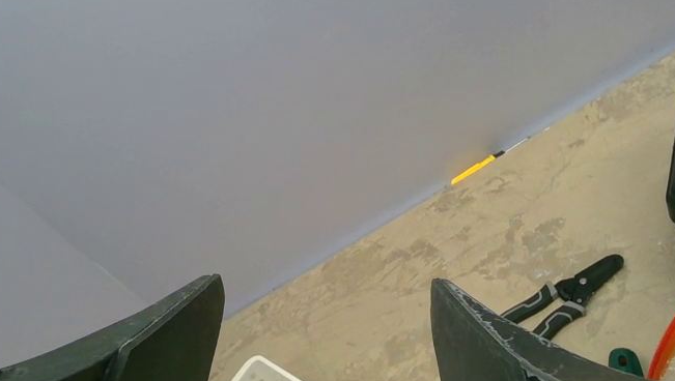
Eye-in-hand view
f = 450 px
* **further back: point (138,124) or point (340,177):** point (340,177)
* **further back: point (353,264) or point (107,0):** point (353,264)
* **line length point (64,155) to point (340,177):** 393 millimeters
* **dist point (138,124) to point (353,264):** 372 millimeters
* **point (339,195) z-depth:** 729 millimeters
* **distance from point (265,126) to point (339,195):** 164 millimeters
